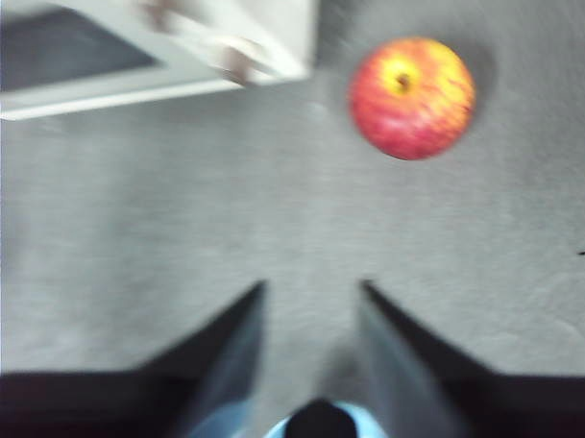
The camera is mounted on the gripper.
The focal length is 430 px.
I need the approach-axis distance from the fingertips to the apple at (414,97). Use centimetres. That'd be 14.2 cm.
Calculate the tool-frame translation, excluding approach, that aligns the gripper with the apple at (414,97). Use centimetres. Go 5.8 cm to the right and 4.0 cm up.
